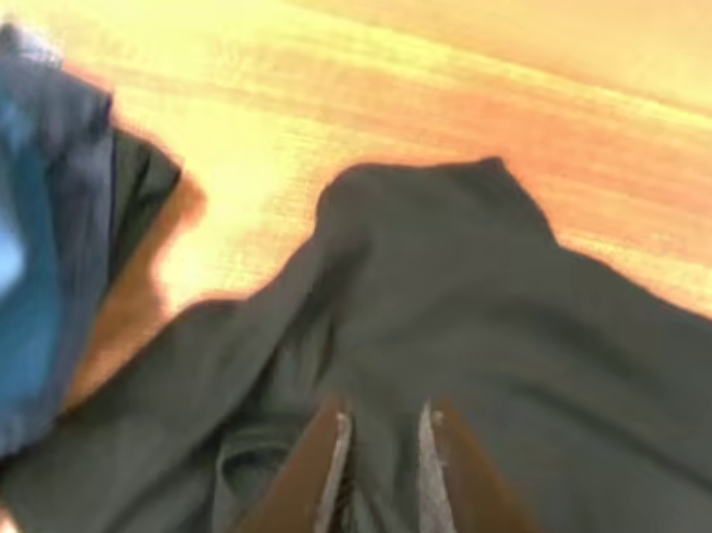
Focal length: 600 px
Q: If the hand keeps moving straight where it points, how far until the fingertips are level with the garment at column 664, row 439 (inches)? Leave out the unit.
A: 7.4
Q: Would the gripper have to move left or right to meet the garment at column 664, row 439?
A: right
Q: Quick one: in the hand's frame, is the garment at column 664, row 439 up or down from the tool line, and how far (inches)? Leave out the unit. Use signs: + is down.
A: +8.1
